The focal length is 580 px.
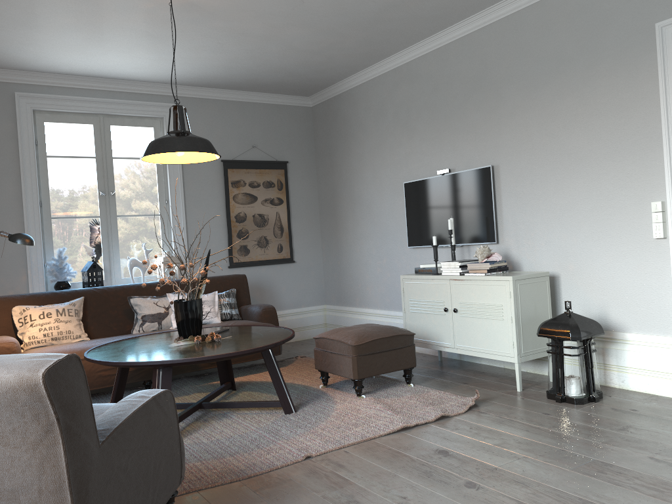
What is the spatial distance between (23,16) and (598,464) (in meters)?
4.36

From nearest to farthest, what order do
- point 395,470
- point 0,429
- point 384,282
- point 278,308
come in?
point 0,429 → point 395,470 → point 384,282 → point 278,308

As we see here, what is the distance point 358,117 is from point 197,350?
3.40 metres

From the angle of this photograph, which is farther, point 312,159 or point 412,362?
point 312,159

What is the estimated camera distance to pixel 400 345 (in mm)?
3994

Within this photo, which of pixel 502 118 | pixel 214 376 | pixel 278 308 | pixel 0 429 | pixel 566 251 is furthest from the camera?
pixel 278 308

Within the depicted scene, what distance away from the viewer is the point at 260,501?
242cm

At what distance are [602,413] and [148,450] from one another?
2484 millimetres

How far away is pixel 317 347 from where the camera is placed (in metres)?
4.18

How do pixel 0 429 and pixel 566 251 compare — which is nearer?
pixel 0 429

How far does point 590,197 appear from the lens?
385 centimetres

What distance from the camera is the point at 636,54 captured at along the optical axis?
354cm

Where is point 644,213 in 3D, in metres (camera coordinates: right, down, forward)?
(1.89, -0.21, 3.56)

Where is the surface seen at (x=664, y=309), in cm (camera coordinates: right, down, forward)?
(197, 37, 349)

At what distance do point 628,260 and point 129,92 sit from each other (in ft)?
15.0

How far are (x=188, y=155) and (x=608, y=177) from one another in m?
2.77

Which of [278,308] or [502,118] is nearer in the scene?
[502,118]

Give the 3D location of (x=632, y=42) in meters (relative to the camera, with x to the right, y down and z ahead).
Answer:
(1.81, -1.26, 3.56)

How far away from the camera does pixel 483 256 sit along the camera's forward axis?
13.6 ft

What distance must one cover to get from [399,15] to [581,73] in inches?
55.3

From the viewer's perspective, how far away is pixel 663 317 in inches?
138

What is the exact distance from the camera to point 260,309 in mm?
5090

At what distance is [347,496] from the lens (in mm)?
2407
